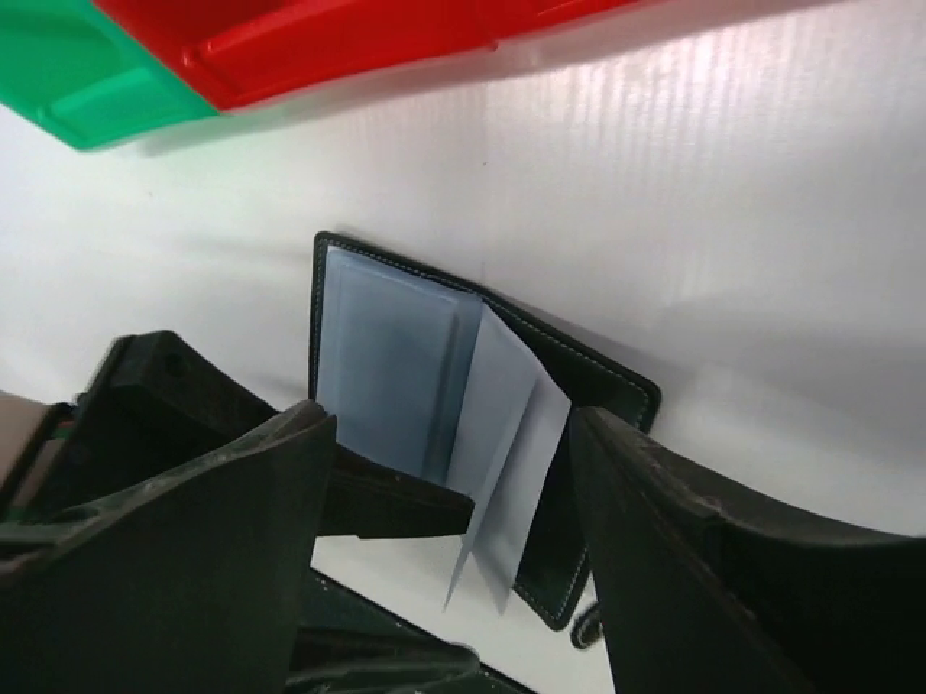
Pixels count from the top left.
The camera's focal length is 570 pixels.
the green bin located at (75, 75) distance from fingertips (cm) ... 26.0
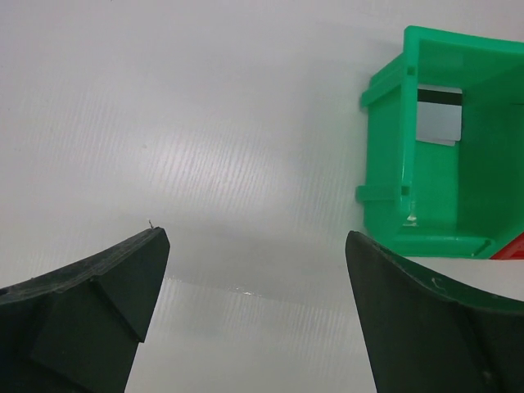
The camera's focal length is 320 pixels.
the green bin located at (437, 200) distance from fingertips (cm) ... 24.6
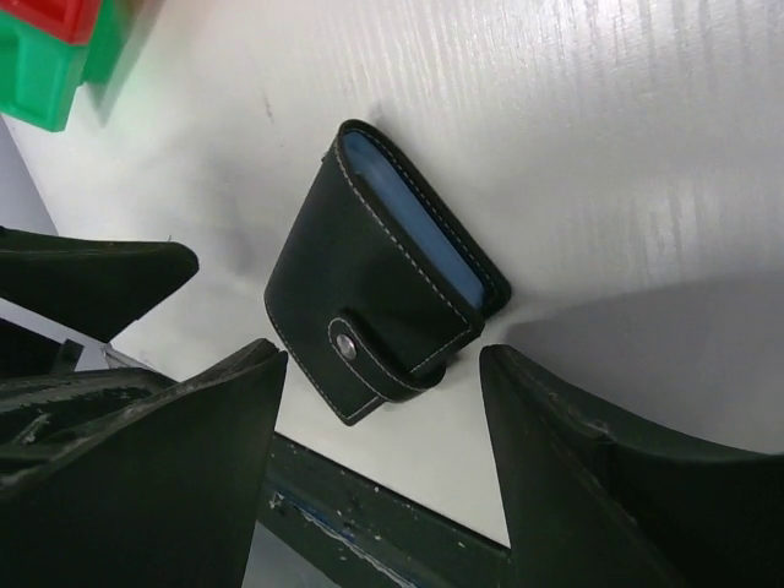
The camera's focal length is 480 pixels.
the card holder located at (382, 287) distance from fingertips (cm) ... 2.0
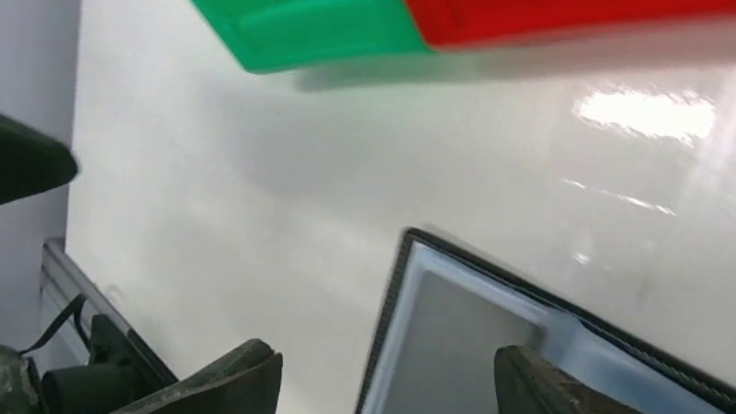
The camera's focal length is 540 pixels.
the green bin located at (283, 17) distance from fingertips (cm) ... 15.9
